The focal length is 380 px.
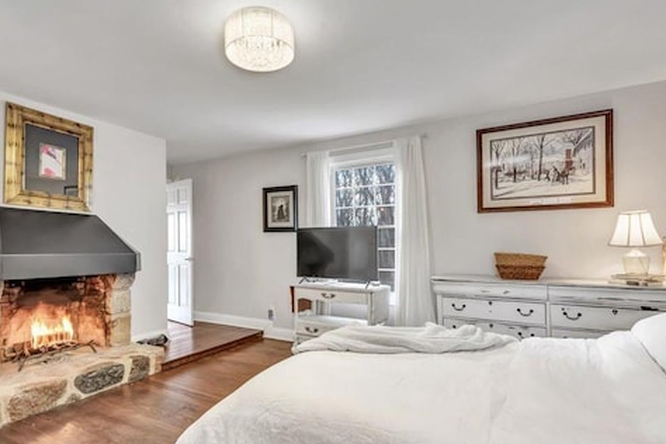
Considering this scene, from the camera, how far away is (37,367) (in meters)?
2.83

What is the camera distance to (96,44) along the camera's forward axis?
230 cm

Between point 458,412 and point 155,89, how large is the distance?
301cm

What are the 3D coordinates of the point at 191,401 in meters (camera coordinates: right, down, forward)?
(-1.10, 1.39, 2.80)

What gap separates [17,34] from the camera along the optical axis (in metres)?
2.17

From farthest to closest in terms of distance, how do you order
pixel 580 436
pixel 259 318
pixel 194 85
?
pixel 259 318
pixel 194 85
pixel 580 436

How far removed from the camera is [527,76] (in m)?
3.04

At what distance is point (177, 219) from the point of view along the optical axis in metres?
5.47

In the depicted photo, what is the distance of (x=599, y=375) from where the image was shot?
165 centimetres

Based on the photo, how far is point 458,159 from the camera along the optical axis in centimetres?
394

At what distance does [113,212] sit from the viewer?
375cm

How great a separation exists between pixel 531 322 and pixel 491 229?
97 cm

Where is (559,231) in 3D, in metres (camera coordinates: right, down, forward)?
(1.95, 0.09, 3.53)

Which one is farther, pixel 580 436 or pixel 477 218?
pixel 477 218

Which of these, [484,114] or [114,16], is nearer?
[114,16]

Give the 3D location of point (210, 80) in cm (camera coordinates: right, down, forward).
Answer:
(-94, -105, 288)

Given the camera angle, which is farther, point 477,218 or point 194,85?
point 477,218

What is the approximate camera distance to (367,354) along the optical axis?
1993 millimetres

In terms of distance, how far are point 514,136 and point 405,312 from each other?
76.4 inches

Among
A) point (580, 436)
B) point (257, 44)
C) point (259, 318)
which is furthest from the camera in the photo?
point (259, 318)

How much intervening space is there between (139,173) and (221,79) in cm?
183

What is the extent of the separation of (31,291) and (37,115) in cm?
153

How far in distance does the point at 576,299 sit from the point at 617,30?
179 cm
